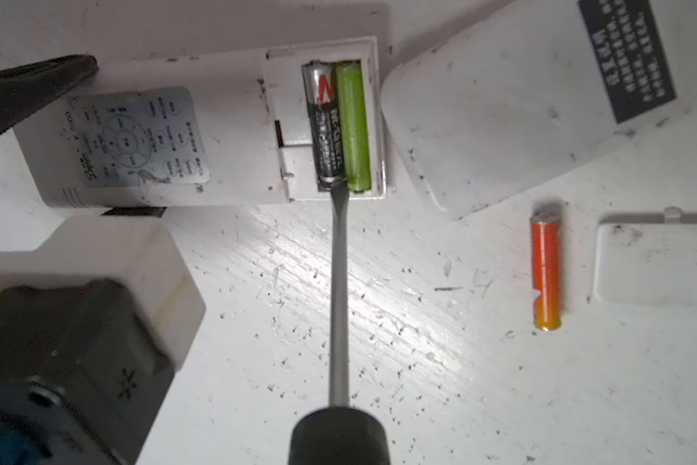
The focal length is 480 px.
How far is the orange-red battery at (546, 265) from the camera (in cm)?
17.2
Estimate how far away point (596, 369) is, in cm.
19.5
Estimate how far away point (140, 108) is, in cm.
18.4
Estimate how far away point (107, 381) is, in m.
0.087
